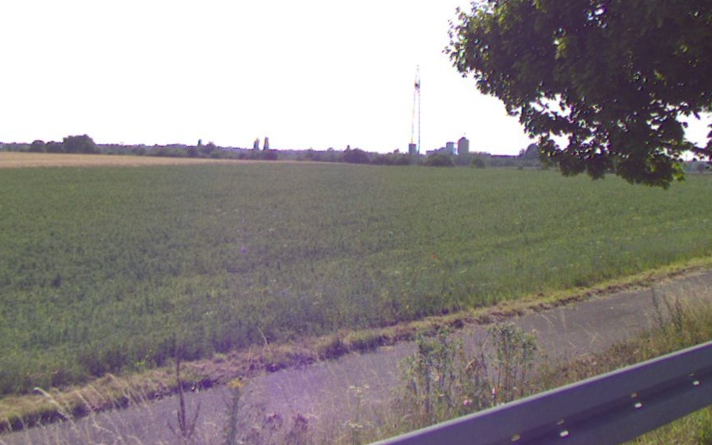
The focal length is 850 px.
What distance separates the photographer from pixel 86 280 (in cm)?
1861

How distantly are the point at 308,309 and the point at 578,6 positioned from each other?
7.07m

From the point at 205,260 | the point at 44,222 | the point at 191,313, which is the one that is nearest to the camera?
the point at 191,313

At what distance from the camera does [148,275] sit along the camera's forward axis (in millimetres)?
19428

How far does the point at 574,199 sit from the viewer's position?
53.0m

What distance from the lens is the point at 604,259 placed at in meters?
25.8

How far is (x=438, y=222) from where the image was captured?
3707 cm

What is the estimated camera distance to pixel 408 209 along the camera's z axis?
44.7m

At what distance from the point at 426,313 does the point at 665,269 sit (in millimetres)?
10704

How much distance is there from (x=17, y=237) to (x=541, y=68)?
61.8ft

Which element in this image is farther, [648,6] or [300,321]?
[300,321]

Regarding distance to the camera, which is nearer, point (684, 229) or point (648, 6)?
point (648, 6)

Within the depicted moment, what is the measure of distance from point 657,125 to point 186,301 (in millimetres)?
9093

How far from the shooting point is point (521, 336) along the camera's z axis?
16129 millimetres

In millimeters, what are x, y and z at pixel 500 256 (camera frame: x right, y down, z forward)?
(4319, 977, 27009)

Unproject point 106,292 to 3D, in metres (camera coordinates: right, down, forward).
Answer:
(-5.27, 1.44, 17.55)

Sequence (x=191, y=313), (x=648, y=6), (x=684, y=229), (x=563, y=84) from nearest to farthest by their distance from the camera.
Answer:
(x=648, y=6) < (x=563, y=84) < (x=191, y=313) < (x=684, y=229)

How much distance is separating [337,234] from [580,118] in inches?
609

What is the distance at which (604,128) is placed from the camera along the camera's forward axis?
15.0m

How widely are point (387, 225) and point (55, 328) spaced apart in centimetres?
2216

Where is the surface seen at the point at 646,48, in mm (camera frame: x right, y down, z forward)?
(3720, -2186, 11625)

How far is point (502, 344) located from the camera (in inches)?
606
